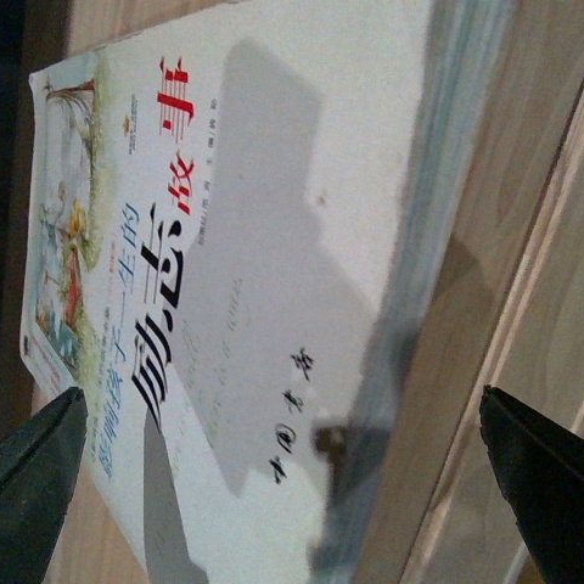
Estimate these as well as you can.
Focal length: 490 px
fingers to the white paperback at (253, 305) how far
0.024 m
